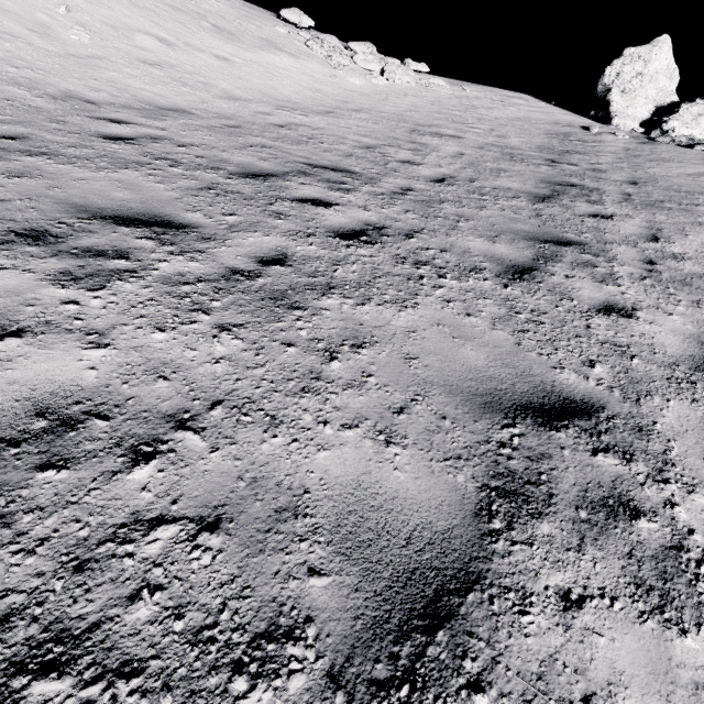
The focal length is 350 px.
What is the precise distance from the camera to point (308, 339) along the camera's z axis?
273cm

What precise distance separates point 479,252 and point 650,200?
665cm

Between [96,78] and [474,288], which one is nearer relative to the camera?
[474,288]

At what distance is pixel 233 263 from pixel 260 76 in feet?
37.6

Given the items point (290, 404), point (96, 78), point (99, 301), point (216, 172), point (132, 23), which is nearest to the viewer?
point (290, 404)

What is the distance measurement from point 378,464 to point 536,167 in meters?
10.4

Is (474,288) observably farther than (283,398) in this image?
Yes

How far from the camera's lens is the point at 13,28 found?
310 inches

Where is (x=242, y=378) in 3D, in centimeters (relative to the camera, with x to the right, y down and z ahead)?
(-71, 17, 229)

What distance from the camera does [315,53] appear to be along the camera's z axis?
48.8 ft

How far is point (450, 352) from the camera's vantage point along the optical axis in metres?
2.93

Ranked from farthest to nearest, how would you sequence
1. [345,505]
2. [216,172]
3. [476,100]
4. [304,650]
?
[476,100]
[216,172]
[345,505]
[304,650]

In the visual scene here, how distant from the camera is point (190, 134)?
639 centimetres

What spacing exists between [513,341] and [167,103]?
901 cm

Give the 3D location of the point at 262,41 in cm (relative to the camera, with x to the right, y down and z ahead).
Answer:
(-349, -1210, 1371)

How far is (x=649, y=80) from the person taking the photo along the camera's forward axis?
1461cm

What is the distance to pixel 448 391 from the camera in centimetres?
255

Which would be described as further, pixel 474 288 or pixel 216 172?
pixel 216 172

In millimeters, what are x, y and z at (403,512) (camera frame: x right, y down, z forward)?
(259, 810, 1782)

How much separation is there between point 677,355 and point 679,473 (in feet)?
6.09

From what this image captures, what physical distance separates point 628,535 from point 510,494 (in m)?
0.65

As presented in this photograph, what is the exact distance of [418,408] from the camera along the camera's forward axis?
236 centimetres

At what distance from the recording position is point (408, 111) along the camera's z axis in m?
12.5
